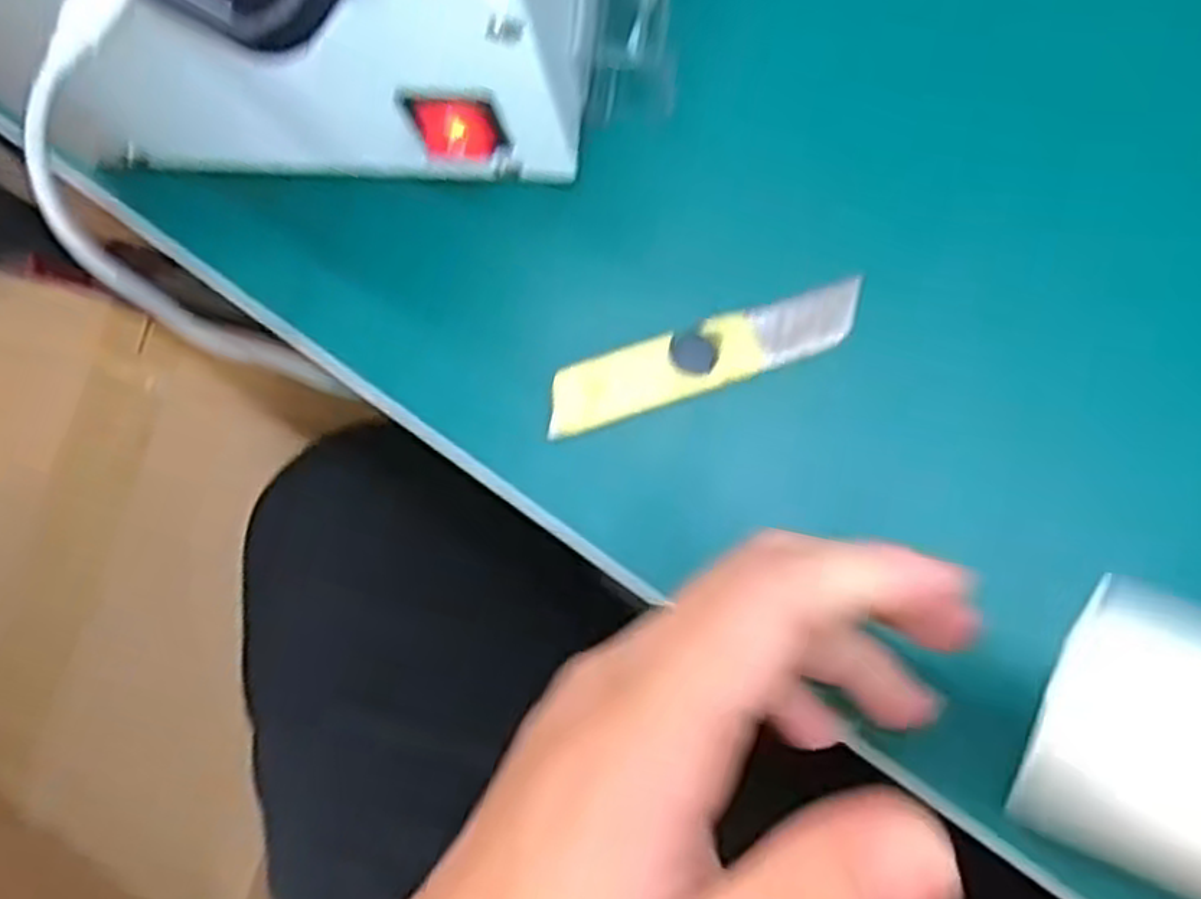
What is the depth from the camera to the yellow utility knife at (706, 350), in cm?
31.1
